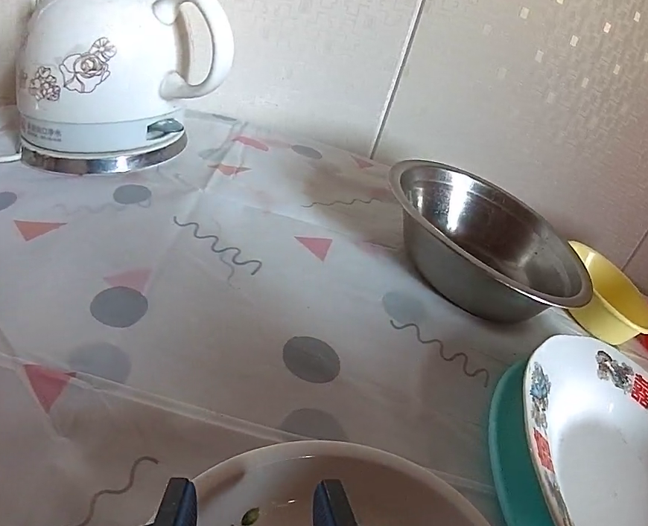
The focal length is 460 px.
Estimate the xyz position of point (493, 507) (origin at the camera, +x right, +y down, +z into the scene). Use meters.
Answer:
(0.088, 0.113, 0.190)

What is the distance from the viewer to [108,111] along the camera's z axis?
11.99 inches

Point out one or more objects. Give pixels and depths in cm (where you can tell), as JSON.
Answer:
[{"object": "teal plate", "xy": [517, 492], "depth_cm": 18.1}, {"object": "white kettle", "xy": [115, 68], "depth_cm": 28.8}, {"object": "yellow bowl", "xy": [610, 295]}, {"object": "steel bowl", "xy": [487, 239], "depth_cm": 39.4}]

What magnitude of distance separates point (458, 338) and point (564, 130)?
0.338 metres

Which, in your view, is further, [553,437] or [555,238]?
[555,238]

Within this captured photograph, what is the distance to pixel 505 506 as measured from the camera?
0.179 metres

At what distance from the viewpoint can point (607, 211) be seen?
51.6 cm

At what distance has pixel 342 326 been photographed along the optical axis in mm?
260

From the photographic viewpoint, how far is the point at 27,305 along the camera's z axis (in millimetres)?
203

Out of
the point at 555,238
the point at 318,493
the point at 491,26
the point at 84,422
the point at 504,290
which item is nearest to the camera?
the point at 318,493

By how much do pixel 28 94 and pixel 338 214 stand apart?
265 millimetres

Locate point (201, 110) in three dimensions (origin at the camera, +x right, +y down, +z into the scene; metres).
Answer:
(-0.125, -0.172, 0.471)

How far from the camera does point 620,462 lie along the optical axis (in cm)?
23.1

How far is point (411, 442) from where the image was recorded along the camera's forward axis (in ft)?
0.685

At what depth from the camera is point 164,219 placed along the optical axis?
29.5 centimetres

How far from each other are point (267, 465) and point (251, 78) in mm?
409

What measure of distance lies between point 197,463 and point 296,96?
1.298ft

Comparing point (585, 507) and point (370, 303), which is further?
point (370, 303)
